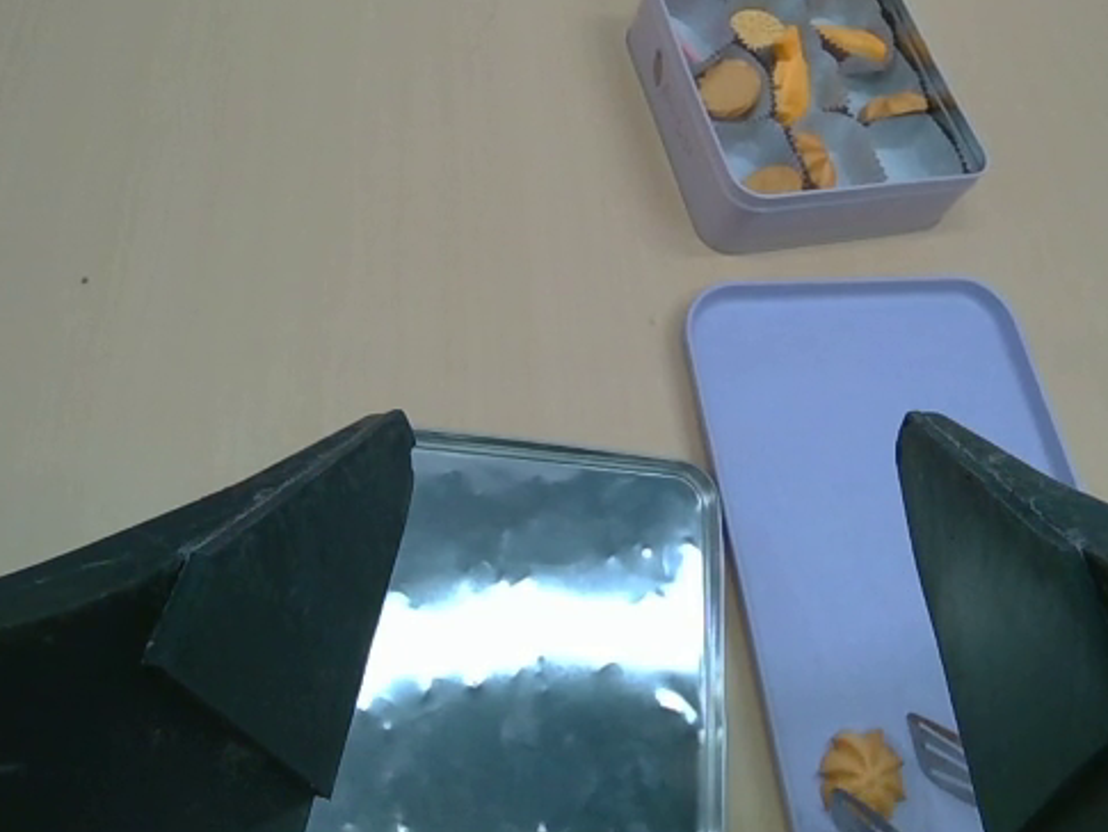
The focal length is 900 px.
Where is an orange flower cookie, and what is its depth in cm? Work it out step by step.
Location: (857, 764)
Edge pixels: (821, 778), (901, 772)
Span in pixels = √((901 − 821)² + (778 − 772)²) = 80 px
Physical span ≈ 3.7 cm
Depth = focal length × physical span ÷ span in pixels = 900 × 3.7 ÷ 80 = 41.6 cm
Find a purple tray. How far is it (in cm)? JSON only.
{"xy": [812, 373], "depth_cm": 50.4}
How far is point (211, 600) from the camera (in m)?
0.09
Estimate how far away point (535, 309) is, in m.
0.47
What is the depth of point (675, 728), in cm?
39.7
